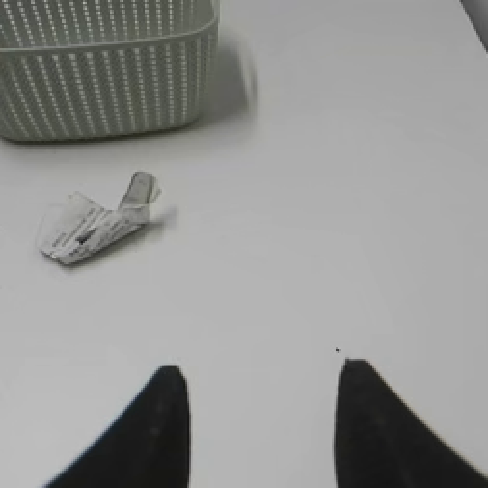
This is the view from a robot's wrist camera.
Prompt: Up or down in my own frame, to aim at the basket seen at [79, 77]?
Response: up

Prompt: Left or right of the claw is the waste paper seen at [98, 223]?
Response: left

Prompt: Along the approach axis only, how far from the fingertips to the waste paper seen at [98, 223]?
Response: 12.3 inches

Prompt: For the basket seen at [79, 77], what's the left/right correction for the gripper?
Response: left 5.0 inches

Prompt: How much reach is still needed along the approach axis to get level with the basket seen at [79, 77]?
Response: 14.9 inches

